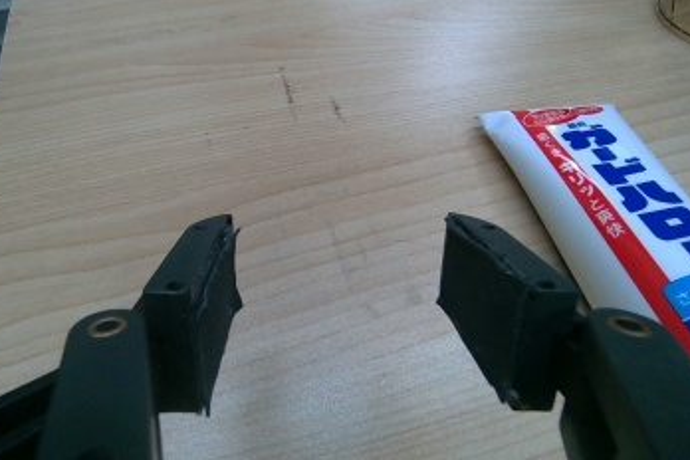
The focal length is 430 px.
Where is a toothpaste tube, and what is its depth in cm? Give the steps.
Position in the image: (633, 232)
Opposite edges: (569, 265), (686, 195)
Span in the image = √((686 − 569)² + (265 − 195)²) = 136 px
Actual span ≈ 4.3 cm
Distance = focal length × actual span / span in the image = 430 × 4.3 / 136 = 13.6 cm
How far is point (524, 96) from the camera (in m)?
0.211
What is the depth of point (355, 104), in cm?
21.2
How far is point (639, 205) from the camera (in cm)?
13.8
